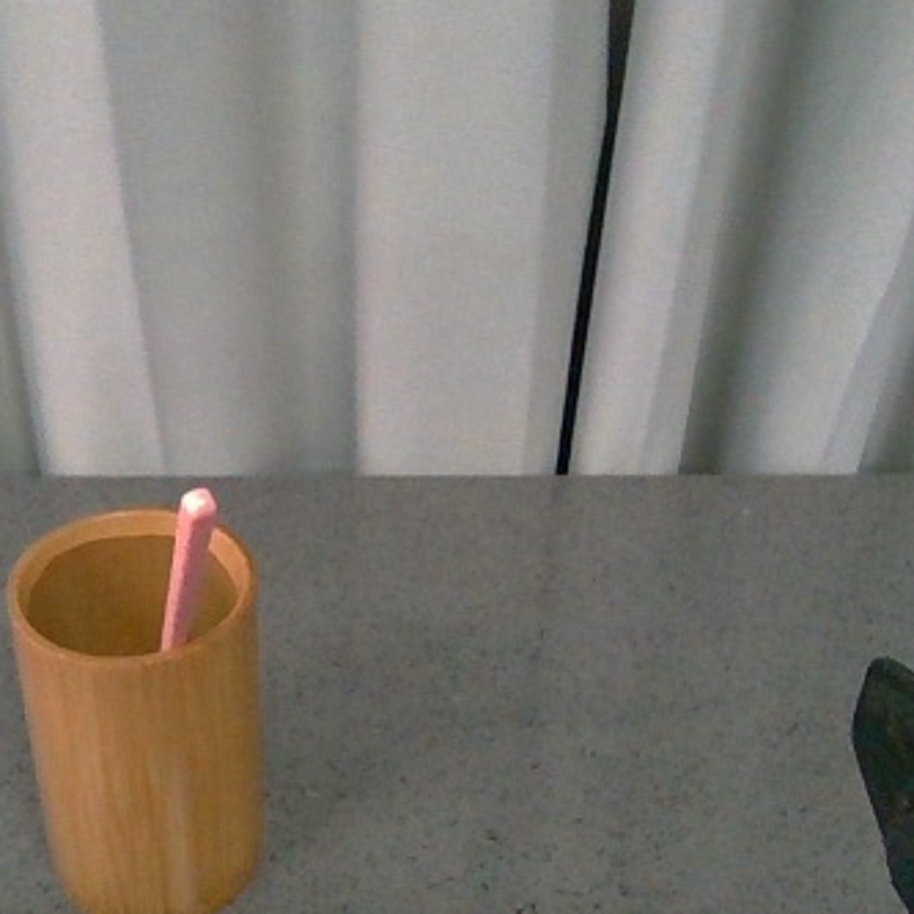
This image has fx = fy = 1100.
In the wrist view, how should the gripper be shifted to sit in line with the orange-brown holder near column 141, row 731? 58 mm left, 180 mm down.
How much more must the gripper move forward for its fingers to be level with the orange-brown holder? 174 mm.
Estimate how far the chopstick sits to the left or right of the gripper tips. 38 mm left.
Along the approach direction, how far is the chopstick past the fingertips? 158 mm.
